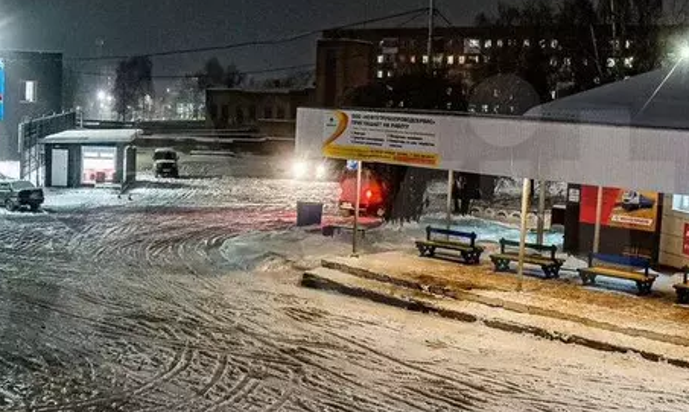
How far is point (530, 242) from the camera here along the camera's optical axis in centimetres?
2658

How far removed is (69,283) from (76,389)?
8470mm

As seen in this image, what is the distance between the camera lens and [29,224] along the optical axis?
33.4 metres

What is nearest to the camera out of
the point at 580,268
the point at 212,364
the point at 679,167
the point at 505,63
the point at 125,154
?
the point at 212,364

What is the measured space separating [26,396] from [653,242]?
51.1 ft

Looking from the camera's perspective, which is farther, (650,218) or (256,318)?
(650,218)

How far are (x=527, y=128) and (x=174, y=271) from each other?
828 centimetres

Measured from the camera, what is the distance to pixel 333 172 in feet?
174

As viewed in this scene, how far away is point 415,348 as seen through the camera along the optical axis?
1813 centimetres

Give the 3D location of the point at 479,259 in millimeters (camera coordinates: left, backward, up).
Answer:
(-2974, -26014, -1179)

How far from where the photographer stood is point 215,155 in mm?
65171

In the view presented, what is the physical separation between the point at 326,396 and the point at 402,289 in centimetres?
772

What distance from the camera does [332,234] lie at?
102 feet

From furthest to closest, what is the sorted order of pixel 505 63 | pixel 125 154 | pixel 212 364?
pixel 505 63 > pixel 125 154 > pixel 212 364

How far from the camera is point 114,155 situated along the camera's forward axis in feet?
145

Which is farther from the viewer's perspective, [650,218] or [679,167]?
[650,218]

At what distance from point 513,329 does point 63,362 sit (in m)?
7.49

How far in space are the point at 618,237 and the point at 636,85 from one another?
3.39m

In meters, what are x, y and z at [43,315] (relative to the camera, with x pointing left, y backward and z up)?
(5.20, -19.98, -1.89)

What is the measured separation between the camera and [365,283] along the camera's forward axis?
2346cm

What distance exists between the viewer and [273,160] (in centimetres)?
6187

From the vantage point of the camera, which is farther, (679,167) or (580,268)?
(580,268)

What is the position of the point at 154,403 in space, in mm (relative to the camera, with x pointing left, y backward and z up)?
(2400, -14637, -2496)
